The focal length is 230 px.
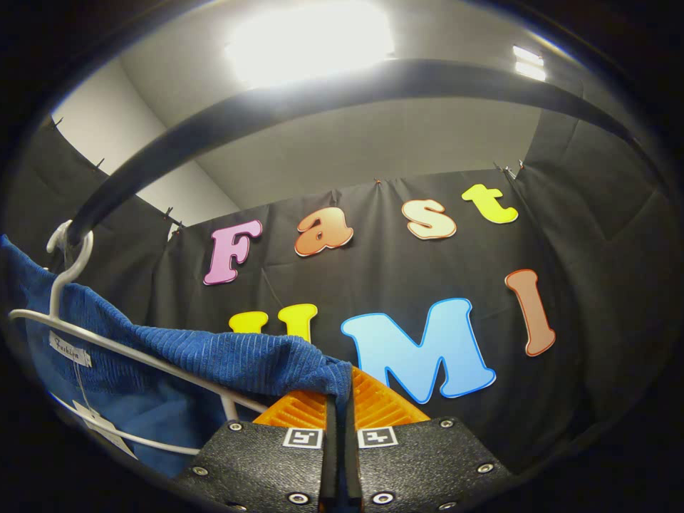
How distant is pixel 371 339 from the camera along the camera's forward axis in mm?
523

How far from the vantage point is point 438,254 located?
0.65 meters

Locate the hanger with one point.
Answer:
(118,348)

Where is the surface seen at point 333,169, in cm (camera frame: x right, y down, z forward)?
(-8.9, -101.2, 217.8)

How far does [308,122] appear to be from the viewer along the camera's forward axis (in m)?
1.65

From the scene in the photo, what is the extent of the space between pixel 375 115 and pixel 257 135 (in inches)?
41.28

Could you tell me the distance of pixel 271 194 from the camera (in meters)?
2.37

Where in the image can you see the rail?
(309, 92)

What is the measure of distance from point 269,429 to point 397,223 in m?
0.77

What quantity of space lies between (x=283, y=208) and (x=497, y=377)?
1038mm

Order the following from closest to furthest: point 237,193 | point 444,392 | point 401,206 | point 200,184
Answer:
point 444,392
point 401,206
point 200,184
point 237,193

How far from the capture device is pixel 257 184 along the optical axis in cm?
220.6

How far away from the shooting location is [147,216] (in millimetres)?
866

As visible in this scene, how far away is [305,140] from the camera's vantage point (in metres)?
1.82

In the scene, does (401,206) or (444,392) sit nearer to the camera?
(444,392)

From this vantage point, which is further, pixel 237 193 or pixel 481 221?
pixel 237 193

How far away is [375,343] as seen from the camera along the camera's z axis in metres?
0.51

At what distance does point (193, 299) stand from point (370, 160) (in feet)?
6.78

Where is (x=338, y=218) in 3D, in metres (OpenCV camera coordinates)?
(-0.012, -0.164, 0.853)
